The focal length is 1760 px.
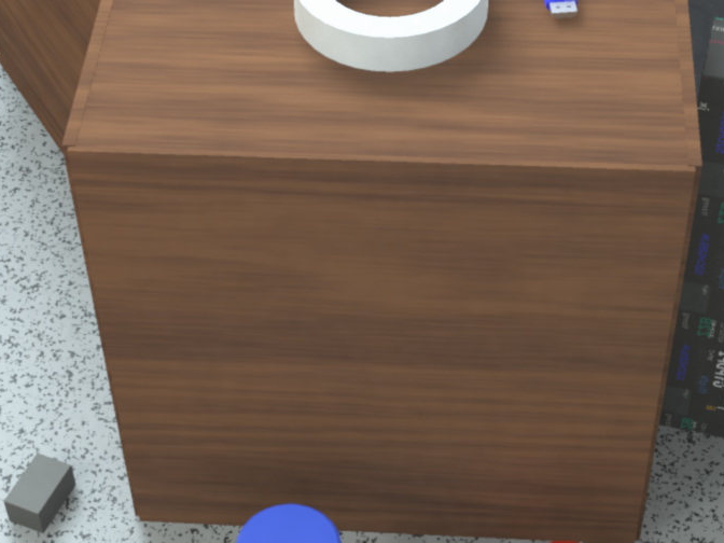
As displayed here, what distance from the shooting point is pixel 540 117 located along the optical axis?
36.51 inches

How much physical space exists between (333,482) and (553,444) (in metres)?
0.14

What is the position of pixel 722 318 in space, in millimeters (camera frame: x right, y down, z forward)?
(227, 30, 1116)

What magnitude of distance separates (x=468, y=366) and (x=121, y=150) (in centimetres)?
24.5

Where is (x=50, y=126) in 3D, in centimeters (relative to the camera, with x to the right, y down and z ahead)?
(-24.9, -11.6, 140.3)

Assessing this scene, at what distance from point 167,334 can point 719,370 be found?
1.214 feet

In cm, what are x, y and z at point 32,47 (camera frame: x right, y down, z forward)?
(-25.2, -17.1, 134.8)

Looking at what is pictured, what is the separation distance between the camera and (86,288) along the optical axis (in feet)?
4.29

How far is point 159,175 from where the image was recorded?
92.6 cm

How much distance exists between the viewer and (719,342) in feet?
3.72

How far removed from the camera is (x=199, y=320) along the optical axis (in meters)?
1.01

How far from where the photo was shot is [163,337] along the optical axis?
102.4 cm

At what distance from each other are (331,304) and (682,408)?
1.030 feet

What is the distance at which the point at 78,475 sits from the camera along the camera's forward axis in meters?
1.19

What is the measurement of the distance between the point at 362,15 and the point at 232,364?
8.85 inches

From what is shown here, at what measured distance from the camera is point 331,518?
3.759ft

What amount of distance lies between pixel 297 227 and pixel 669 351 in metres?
0.23

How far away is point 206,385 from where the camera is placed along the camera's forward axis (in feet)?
3.46
